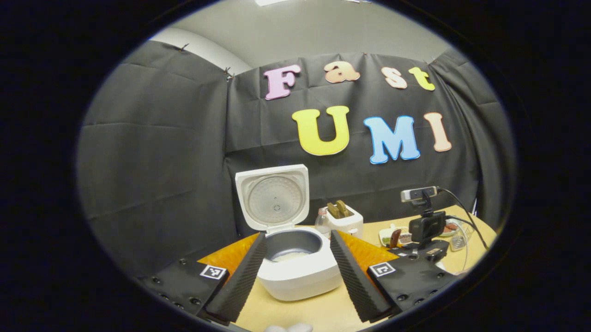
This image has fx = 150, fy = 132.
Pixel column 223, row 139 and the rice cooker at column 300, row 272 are 106 centimeters apart.
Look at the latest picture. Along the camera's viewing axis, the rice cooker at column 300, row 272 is 27 centimeters out.
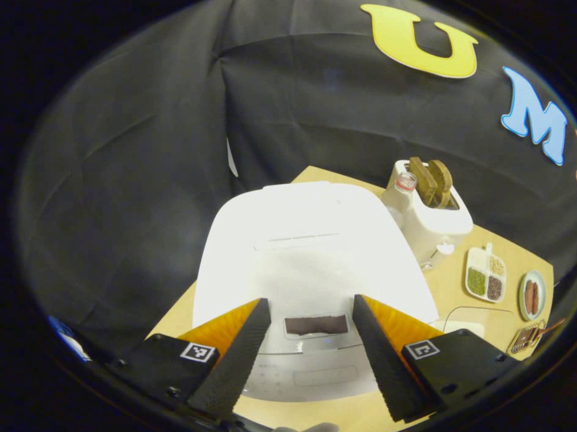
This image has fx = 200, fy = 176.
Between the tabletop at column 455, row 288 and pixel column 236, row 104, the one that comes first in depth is the tabletop at column 455, row 288.
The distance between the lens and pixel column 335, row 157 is 51 centimeters.
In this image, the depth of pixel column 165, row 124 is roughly 44 centimeters.
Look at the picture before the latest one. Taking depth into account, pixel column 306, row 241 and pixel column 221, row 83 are 142 centimeters apart.
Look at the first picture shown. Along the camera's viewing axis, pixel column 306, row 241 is 53 centimeters out.
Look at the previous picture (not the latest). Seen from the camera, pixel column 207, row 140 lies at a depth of 85 centimeters.
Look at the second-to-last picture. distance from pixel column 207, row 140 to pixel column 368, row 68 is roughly 129 centimeters
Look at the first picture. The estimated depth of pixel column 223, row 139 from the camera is 100 centimeters.
